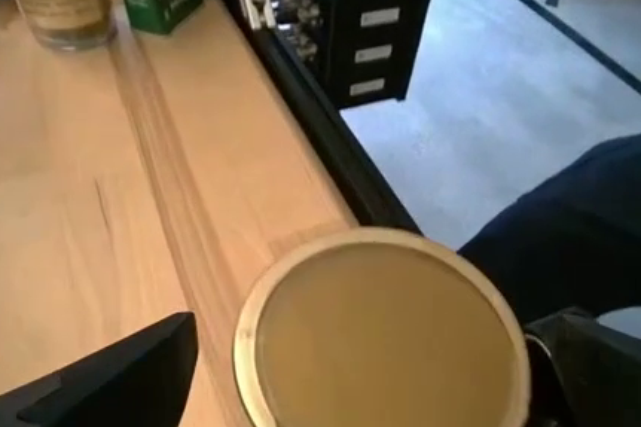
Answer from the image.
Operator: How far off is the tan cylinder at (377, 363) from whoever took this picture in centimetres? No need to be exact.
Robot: 9 cm.
